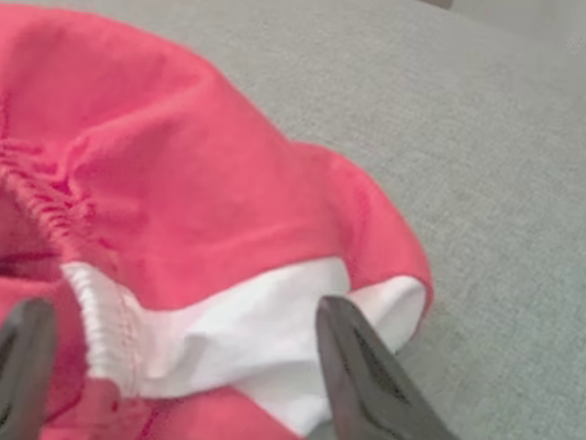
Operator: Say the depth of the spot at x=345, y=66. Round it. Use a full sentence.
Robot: The spot at x=345, y=66 sits 38 centimetres from the camera.
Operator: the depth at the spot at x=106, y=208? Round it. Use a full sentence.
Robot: The image puts the spot at x=106, y=208 at a depth of 13 centimetres.
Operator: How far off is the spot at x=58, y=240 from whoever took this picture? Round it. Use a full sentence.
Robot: The camera is separated from the spot at x=58, y=240 by 11 centimetres.
